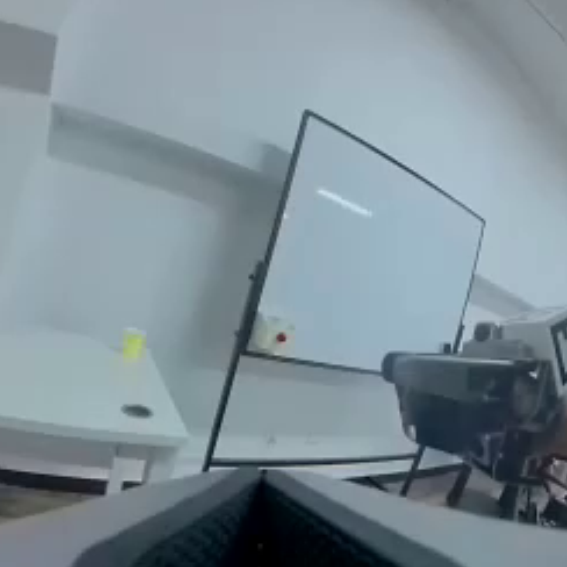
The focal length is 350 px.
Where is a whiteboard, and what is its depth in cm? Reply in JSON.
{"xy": [375, 256], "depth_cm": 135.3}
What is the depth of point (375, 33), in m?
1.37
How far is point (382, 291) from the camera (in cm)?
139.8
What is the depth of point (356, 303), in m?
1.35
